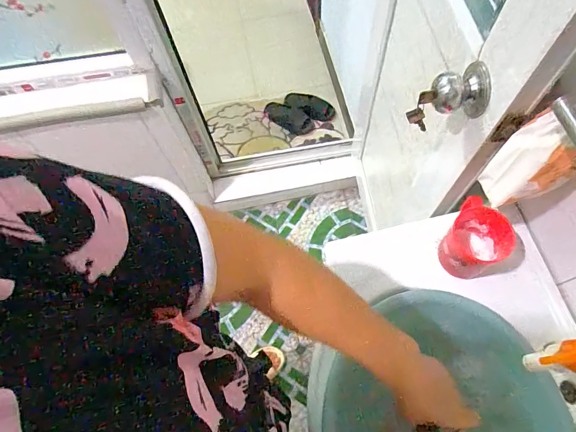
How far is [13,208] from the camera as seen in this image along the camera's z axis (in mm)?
176

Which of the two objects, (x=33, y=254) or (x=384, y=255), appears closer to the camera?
(x=33, y=254)

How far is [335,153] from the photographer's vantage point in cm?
140.7

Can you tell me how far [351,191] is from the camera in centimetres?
143.1

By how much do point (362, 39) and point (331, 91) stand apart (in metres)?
0.41

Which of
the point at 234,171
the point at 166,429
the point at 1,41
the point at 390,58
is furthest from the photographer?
the point at 234,171

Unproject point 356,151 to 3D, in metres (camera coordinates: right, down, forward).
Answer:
(0.266, -0.247, 1.380)

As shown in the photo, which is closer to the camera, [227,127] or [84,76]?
[84,76]

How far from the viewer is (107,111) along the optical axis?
92.9 cm

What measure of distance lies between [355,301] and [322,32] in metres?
1.26

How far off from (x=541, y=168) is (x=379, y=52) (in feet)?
3.09

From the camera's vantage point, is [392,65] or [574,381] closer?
[574,381]

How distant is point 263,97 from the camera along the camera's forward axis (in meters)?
1.74

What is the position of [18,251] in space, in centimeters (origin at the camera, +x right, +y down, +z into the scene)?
(-12.0, 1.6, 17.2)

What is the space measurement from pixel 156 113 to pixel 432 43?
33.57 inches

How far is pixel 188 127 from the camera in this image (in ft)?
3.78

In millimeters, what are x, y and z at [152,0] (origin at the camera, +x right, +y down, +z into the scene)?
(-303, -489, 851)

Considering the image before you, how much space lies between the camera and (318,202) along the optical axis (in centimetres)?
145.4

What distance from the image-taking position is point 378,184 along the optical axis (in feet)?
4.55

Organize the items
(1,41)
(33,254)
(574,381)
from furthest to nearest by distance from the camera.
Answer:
1. (1,41)
2. (574,381)
3. (33,254)

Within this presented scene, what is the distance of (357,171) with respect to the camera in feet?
4.55

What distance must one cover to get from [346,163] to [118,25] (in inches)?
33.37
